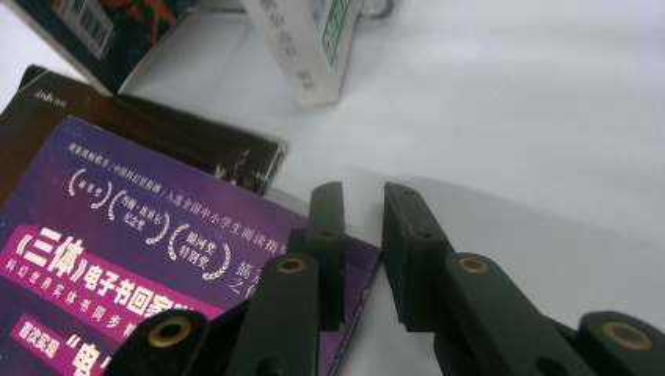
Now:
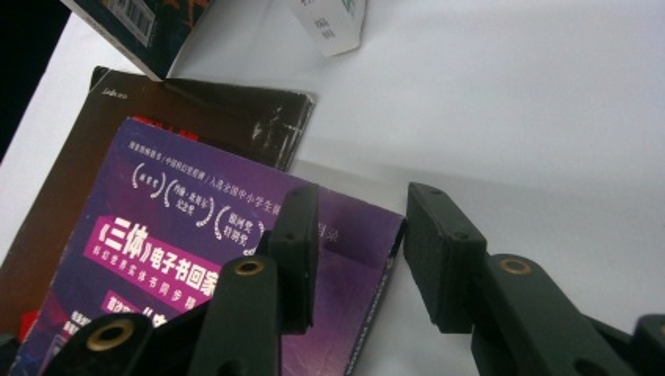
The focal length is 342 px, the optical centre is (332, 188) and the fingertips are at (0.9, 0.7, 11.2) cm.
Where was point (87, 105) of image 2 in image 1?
[13, 106]
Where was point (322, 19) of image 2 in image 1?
[304, 71]
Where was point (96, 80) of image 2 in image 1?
[29, 79]
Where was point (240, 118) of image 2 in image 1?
[203, 151]
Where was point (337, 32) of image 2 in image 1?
[318, 84]
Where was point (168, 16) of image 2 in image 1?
[129, 28]
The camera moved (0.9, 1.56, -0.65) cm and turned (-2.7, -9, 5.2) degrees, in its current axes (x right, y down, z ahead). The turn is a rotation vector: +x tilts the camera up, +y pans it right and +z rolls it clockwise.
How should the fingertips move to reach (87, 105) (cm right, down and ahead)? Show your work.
In image 1: (13, 106)
Lens distortion: small
With the camera's turn undone = (13, 106) rotated by (2.7, 9, -5.2) degrees = (93, 124)
Disparity in y = 124 − 105 = 19 px
Pixels from centre = 124 − 188 = -64 px
Depth = (focal length × move down − pixels from centre × move ahead) / disparity = (342 × 1.56 − (-64) × (-0.65)) / 19 = (533.52 − 41.6) / 19 = 491.92 / 19 = 25.9 cm
Right of the camera ≈ -18.8 cm
Down from the camera ≈ -6.4 cm
Offset = (right, down, depth) − fingertips = (-18.8, -6.4, 25.9) − (0.9, 0.7, 11.2) = (-19.7, -7.1, 14.7) cm
Is that point where the fingertips would close? no
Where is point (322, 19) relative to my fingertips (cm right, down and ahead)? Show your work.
In image 1: (304, 71)
Lens distortion: small
With the camera's turn undone = (304, 71) rotated by (2.7, 9, -5.2) degrees = (346, 54)
Disparity in y = 54 − 19 = 35 px
Pixels from centre = 54 − 188 = -134 px
Depth = (focal length × move down − pixels from centre × move ahead) / disparity = (342 × 1.56 − (-134) × (-0.65)) / 35 = (533.52 − 87.1) / 35 = 446.42 / 35 = 12.8 cm
Right of the camera = (x − centre x) × depth / focal length = (322 − 332) × 12.8 / 342 = -0.4 cm
Down from the camera = (y − centre y) × depth / focal length = (19 − 188) × 12.8 / 342 = -6.3 cm
Offset = (right, down, depth) − fingertips = (-0.4, -6.3, 12.8) − (0.9, 0.7, 11.2) = (-1.3, -7.0, 1.6) cm
Is that point where the fingertips would close? no
